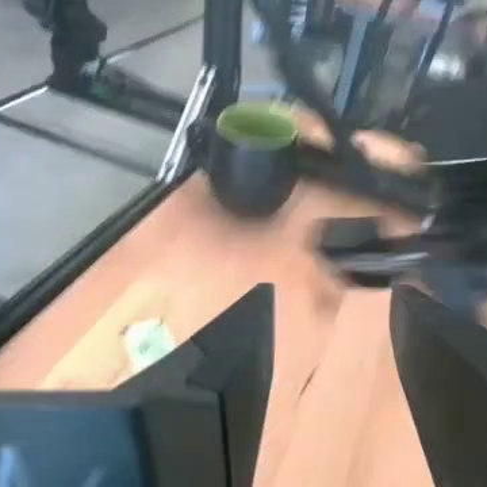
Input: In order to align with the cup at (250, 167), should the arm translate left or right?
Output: Left!
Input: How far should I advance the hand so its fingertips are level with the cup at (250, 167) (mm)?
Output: Estimated 355 mm.
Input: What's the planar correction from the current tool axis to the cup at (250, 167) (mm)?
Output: Shift 50 mm to the left and 32 mm down.
